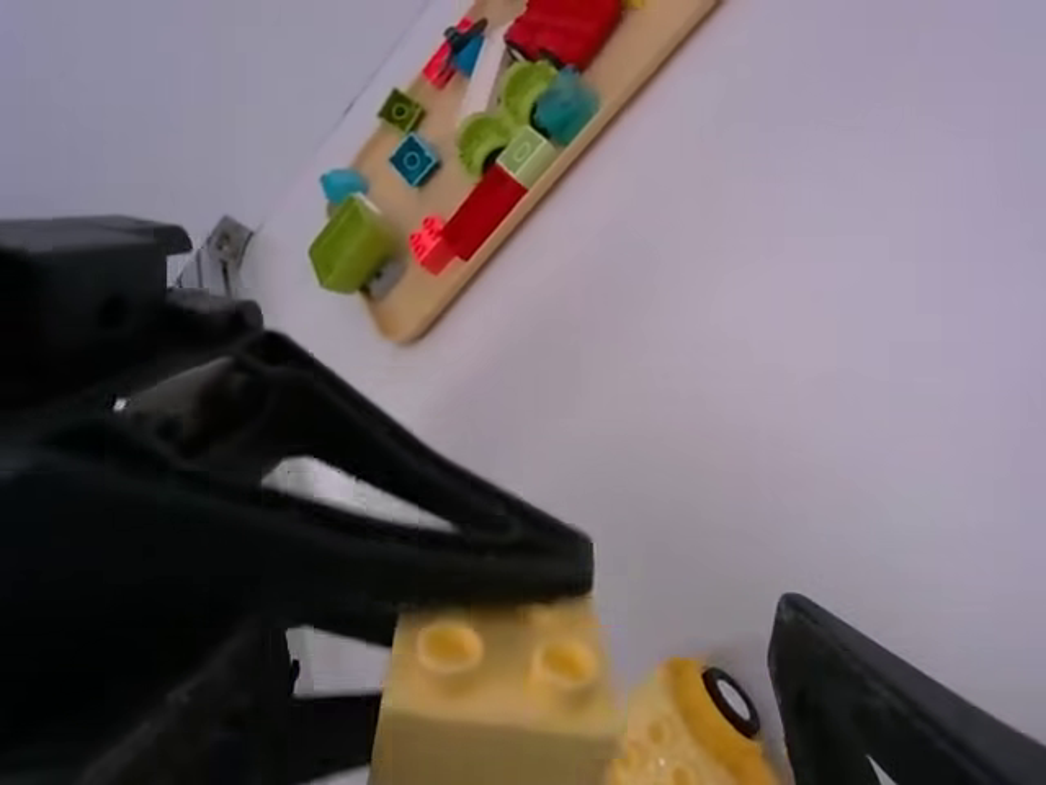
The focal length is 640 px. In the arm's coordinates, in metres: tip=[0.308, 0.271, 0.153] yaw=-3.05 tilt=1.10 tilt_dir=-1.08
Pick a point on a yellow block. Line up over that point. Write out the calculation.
Yellow block: at (497, 705)
Going straight down, the gripper lands at: (529, 635)
Error right in the picture ≈ 0.004 m
Error up in the picture ≈ -0.010 m
Picture right, in the arm's axes = (cos(yaw), sin(yaw)) = (cos(-3.05), sin(-3.05)) = (-0.996, -0.091)
Picture up, in the arm's axes = (-sin(yaw), cos(yaw)) = (0.091, -0.996)
Move = error right × picture right + error up × picture up = 0.004 × (-0.996, -0.091) + (-0.010) × (0.091, -0.996) = (-0.005, 0.010) m
New position = tip + move = (0.308, 0.271) + (-0.005, 0.010) = (0.303, 0.281) m
Distance to move = √((-0.005)² + 0.010²) = 0.011 m
Lined up before the move (within 0.02 m)? 0.011 < 0.02, so yes
